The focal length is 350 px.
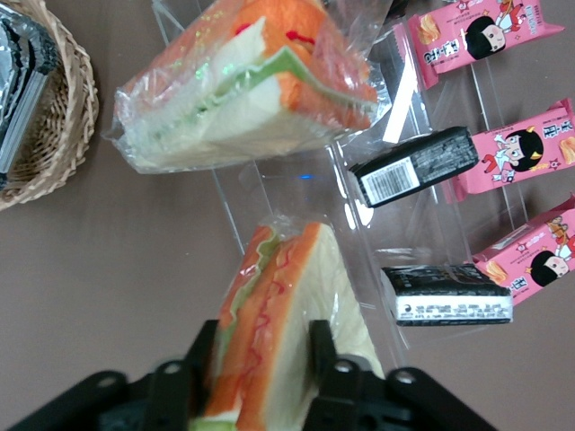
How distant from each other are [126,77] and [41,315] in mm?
285

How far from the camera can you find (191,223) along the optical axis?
1.216ft

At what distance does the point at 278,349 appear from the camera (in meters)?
0.135

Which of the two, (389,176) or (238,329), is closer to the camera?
(238,329)

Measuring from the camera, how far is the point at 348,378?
0.328 ft

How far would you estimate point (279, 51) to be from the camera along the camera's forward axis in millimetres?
104

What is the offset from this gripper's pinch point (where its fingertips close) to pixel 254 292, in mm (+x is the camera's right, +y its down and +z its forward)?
(-8, -16, 15)

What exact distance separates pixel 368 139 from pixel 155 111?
23.1 cm

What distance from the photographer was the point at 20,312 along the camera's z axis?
1.290ft

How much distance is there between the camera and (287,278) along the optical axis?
0.549 ft

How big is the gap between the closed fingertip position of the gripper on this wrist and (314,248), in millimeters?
53

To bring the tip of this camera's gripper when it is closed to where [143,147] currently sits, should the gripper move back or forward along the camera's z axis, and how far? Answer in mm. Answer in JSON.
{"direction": "forward", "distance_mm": 22}

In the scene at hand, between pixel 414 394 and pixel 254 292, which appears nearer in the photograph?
pixel 414 394

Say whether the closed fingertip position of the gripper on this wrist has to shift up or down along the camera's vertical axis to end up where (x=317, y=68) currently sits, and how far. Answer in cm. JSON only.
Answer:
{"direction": "up", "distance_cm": 10.4}

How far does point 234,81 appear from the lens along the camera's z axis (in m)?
0.109

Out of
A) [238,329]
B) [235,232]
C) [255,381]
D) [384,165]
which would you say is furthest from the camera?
[235,232]

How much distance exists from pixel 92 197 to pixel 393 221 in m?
0.321

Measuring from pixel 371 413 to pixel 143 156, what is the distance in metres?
0.159

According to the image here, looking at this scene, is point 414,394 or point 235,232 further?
point 235,232

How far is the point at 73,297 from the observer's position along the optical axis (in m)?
0.388

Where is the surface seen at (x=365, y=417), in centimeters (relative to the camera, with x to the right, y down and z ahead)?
(1.8, 5.0, 8.5)

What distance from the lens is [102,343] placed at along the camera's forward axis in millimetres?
395

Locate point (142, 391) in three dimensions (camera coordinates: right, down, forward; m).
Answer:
(-0.043, 0.050, 0.098)

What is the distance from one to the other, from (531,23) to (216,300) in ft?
1.250

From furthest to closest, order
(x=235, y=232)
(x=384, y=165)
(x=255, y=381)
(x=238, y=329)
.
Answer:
(x=235, y=232) → (x=384, y=165) → (x=238, y=329) → (x=255, y=381)

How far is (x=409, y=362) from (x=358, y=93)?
0.325 meters

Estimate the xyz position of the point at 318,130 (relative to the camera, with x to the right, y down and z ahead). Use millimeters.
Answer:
(10, -30, 123)
